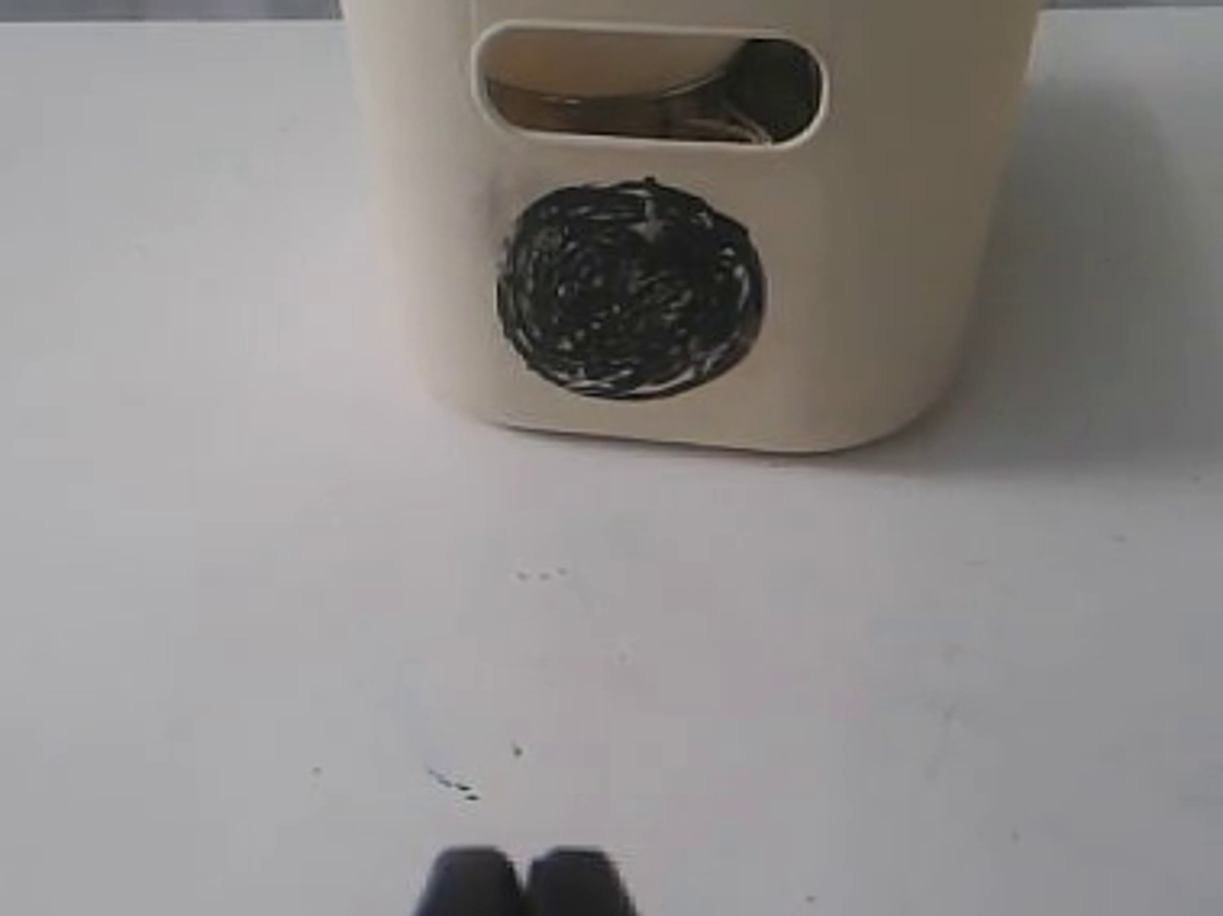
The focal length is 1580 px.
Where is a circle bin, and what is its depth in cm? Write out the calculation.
Location: (759, 298)
Endpoints: (369, 145), (1005, 145)
Size in pixels = 1005 − 369 = 636 px
Real size ≈ 15.1 cm
Distance = focal length × real size ÷ size in pixels = 1580 × 15.1 ÷ 636 = 37.5 cm
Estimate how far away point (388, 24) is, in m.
0.363
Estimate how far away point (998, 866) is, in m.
0.311
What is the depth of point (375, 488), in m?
0.420
